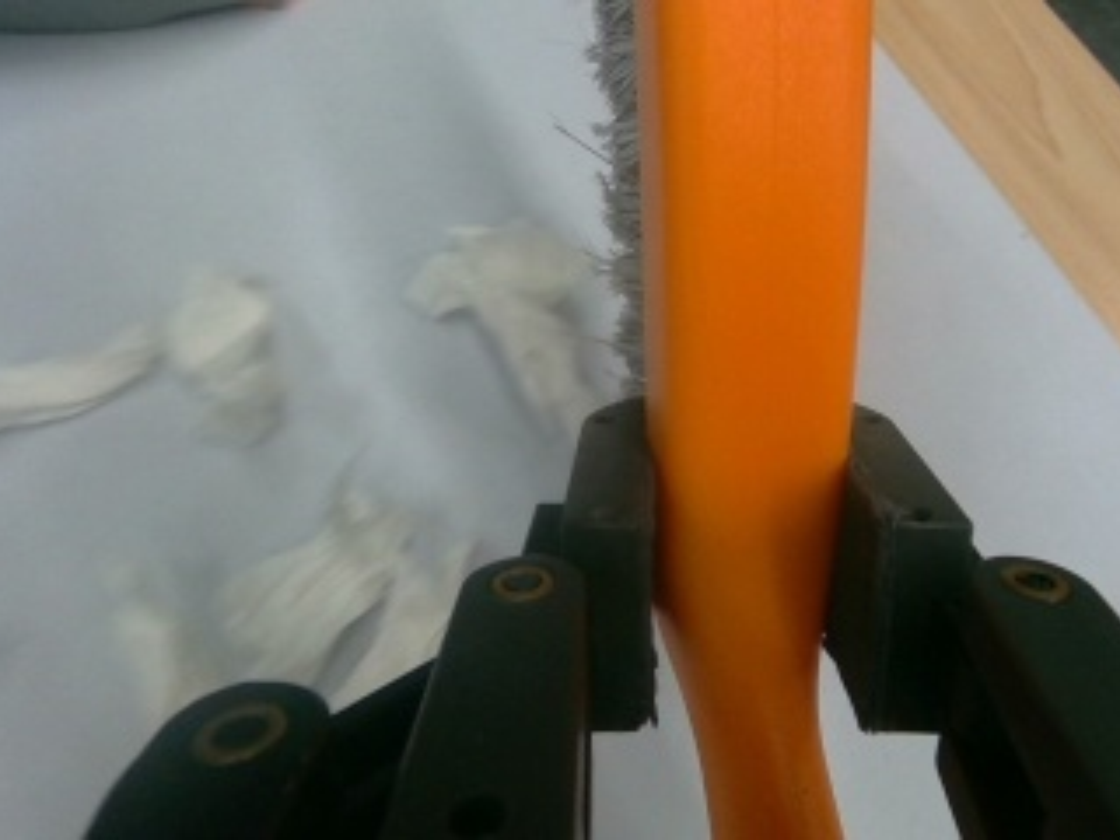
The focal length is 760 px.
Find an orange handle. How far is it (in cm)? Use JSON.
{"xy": [754, 64], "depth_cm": 7.3}
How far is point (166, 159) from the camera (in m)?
0.193
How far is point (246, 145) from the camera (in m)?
0.198
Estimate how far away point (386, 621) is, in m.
0.163
